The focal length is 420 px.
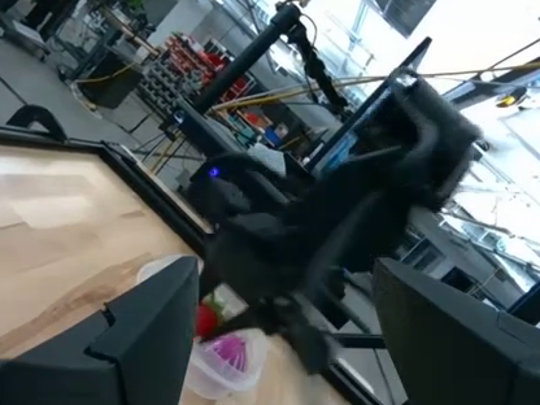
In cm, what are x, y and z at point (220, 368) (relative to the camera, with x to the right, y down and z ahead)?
(-5.5, 17.9, 45.3)

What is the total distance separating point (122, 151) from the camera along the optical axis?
0.843m

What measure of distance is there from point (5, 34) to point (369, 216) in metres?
4.476

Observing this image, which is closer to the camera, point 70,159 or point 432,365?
point 432,365

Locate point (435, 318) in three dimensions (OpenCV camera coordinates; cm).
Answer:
(3.0, 2.1, 7.8)

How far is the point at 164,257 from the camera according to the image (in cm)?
63.6

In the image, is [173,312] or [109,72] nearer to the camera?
[173,312]

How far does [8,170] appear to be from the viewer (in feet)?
1.609

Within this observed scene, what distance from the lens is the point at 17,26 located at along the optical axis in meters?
3.630

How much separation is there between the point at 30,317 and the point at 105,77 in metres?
4.174

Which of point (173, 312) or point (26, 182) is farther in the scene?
point (26, 182)

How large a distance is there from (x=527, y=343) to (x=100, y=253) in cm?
50.8

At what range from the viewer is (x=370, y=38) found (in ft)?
16.153

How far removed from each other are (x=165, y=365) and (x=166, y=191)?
32.63 inches

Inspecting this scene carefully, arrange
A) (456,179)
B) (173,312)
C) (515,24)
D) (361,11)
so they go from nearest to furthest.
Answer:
(173,312)
(456,179)
(515,24)
(361,11)

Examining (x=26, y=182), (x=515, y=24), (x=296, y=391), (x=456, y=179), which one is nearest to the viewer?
(x=456, y=179)

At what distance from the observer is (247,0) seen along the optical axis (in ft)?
16.244

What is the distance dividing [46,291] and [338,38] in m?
5.092

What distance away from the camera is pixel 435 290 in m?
0.086

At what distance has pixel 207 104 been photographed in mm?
1216

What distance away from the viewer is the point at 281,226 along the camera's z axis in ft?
1.012

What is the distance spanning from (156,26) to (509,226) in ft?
15.219

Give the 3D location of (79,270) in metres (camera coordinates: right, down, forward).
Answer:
(-0.206, 0.074, 0.444)
